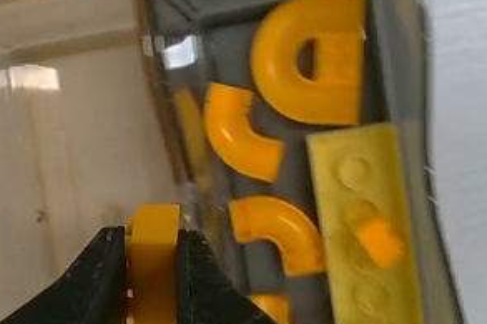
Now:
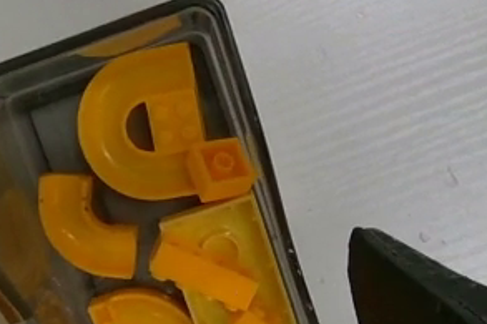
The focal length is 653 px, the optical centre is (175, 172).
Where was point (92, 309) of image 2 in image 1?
[232, 205]
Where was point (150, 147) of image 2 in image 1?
[311, 76]
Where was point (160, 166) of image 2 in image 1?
[316, 94]
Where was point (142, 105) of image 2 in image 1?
[311, 39]
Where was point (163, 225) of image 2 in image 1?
[310, 141]
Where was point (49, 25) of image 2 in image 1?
out of view
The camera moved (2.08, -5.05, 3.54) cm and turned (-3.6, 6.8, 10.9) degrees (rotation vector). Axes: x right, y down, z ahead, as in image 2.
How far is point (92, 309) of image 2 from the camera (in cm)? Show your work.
Match in image 1: (232, 205)
Lens distortion: small
With the camera's turn undone = (232, 205) rotated by (3.6, -6.8, -10.9) degrees = (156, 160)
Disparity in y = 160 - 309 = -149 px
Pixels from centre = 160 - 172 = -12 px
Depth = (focal length * move down - pixels from centre * move ahead) / disparity = (653 * (-5.05) - (-12) * 3.54) / (-149) = (-3297.65 - (-42.48)) / (-149) = -3255.17 / (-149) = 21.8 cm
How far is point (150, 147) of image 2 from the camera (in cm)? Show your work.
Match in image 1: (311, 76)
Lens distortion: small
With the camera's turn undone = (311, 76) rotated by (3.6, -6.8, -10.9) degrees = (209, 19)
Disparity in y = 19 - 147 = -128 px
Pixels from centre = 19 - 172 = -153 px
Depth = (focal length * move down - pixels from centre * move ahead) / disparity = (653 * (-5.05) - (-153) * 3.54) / (-128) = (-3297.65 - (-541.62)) / (-128) = -2756.03 / (-128) = 21.5 cm
